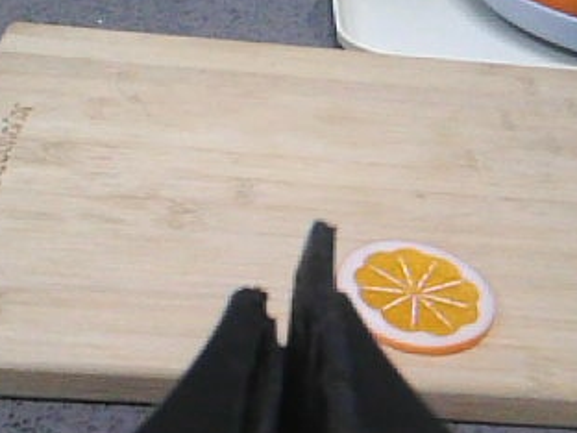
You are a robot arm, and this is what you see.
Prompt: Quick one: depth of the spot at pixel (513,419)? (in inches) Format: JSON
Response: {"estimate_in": 12.4}

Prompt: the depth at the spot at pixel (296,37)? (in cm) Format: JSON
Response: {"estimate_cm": 54.0}

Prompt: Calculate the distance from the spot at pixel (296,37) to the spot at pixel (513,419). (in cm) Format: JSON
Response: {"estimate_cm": 29.5}

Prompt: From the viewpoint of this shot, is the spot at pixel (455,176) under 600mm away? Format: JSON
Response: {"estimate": true}

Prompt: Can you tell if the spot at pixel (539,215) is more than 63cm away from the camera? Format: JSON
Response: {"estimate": false}

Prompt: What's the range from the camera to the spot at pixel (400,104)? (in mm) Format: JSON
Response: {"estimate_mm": 453}

